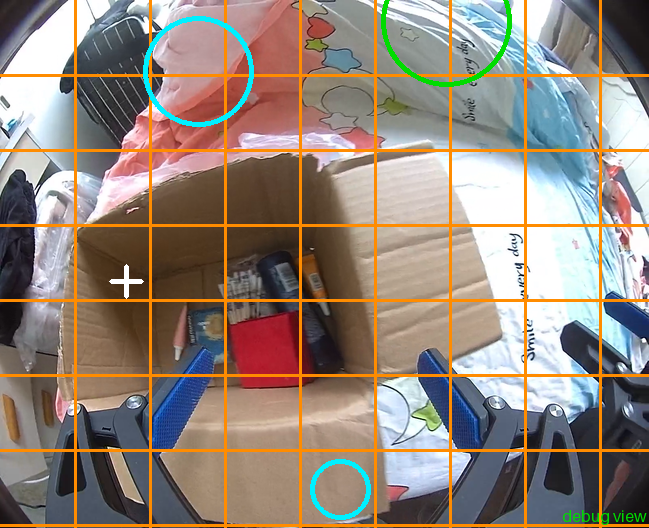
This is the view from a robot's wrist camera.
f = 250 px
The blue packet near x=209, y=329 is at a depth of 10.7 inches.
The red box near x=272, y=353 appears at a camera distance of 9.0 inches.
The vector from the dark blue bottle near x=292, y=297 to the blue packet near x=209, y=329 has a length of 4.2 inches.
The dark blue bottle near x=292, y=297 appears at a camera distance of 10.5 inches.
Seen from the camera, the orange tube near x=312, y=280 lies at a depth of 11.1 inches.
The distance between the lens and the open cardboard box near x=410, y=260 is 5.2 inches.
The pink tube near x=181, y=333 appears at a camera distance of 10.6 inches.
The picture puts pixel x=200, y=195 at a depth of 7.1 inches.
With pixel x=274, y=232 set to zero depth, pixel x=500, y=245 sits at 2.0 inches.
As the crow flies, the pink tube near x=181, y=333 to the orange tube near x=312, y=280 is 6.9 inches.
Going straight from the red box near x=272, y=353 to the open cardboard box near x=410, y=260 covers 6.2 inches.
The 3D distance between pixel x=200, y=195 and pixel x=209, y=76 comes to 11.4 inches.
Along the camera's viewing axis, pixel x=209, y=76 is 11.1 inches out.
